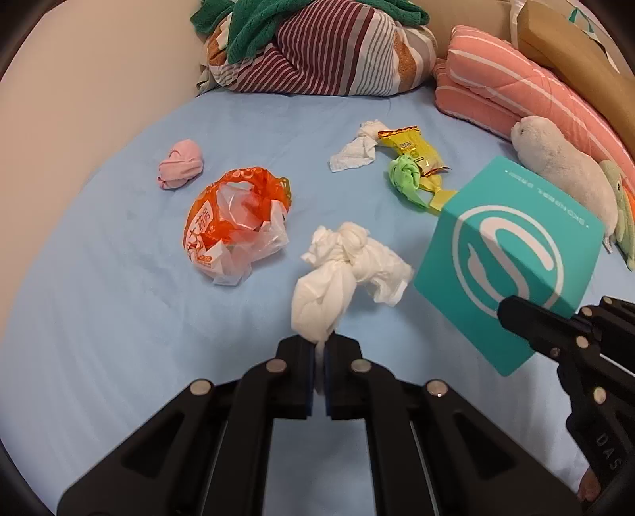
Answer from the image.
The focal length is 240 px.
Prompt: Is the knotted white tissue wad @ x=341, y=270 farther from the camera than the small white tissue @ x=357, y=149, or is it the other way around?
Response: The small white tissue

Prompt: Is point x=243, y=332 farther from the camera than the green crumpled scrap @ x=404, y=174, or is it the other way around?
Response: The green crumpled scrap @ x=404, y=174

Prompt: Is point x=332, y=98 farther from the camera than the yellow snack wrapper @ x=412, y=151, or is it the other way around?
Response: Point x=332, y=98

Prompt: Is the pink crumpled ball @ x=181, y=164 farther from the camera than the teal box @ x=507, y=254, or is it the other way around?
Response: The pink crumpled ball

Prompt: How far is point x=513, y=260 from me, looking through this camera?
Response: ~8.6cm

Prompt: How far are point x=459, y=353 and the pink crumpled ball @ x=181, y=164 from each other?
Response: ~35.1cm

